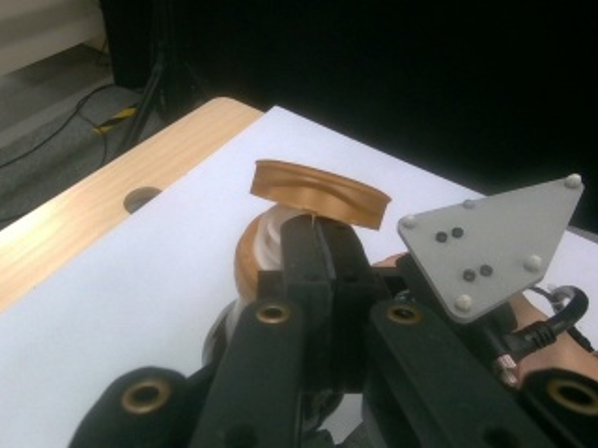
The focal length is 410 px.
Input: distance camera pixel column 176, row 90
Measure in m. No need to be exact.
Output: 1.49m.
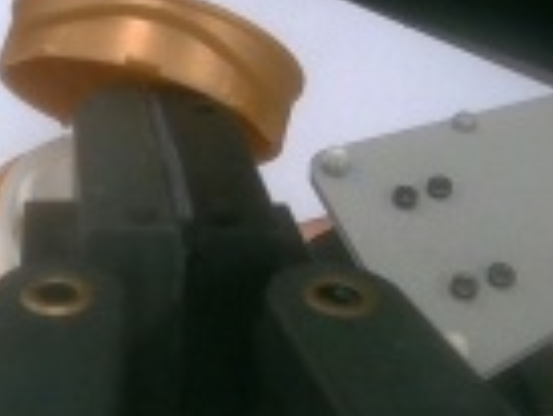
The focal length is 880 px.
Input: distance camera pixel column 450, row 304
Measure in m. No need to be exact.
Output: 0.16m.
